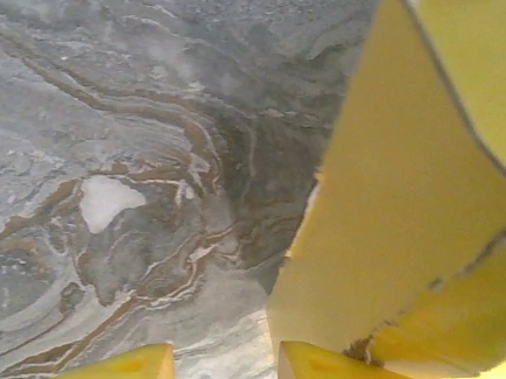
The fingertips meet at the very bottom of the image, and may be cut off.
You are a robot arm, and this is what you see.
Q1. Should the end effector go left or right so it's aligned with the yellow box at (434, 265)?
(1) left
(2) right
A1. (2) right

